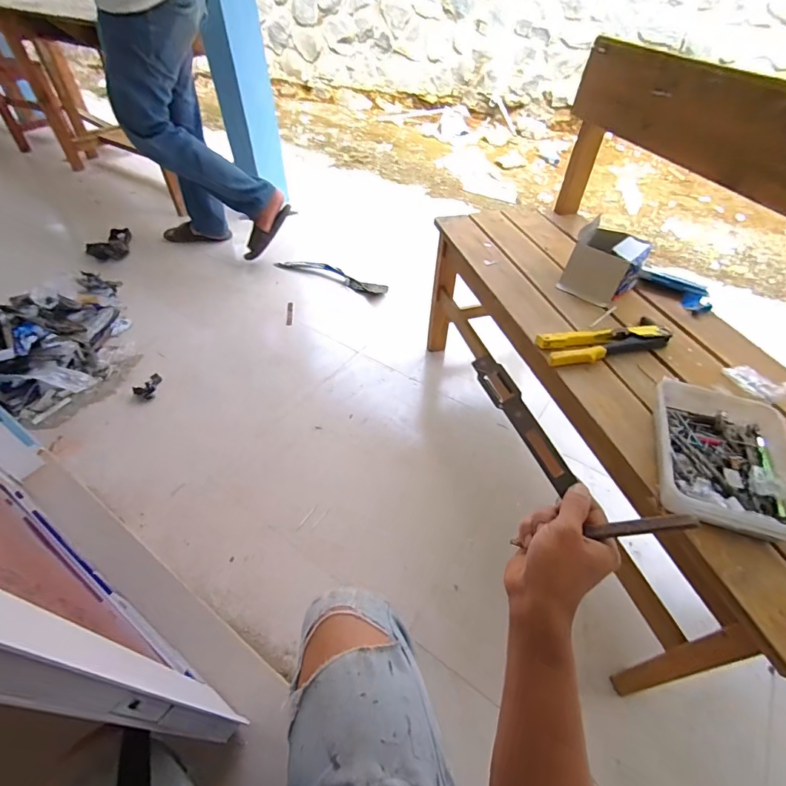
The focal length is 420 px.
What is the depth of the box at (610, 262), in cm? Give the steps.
Edges: (620, 231), (587, 302)
Real span parallel to the image plane ~ 16.6 cm
Span in pixels = sqrt((620 - 587)**2 + (302 - 231)**2) = 78 px
Depth = focal length * real span / span in pixels = 420 * 16.6 / 78 = 89.4 cm
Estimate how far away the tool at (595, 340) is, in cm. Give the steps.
Edges: (544, 352), (670, 332)
Real span parallel to the image plane ~ 23.3 cm
Span in pixels = sqrt((670 - 544)**2 + (352 - 332)**2) = 128 px
Depth = focal length * real span / span in pixels = 420 * 23.3 / 128 = 76.5 cm
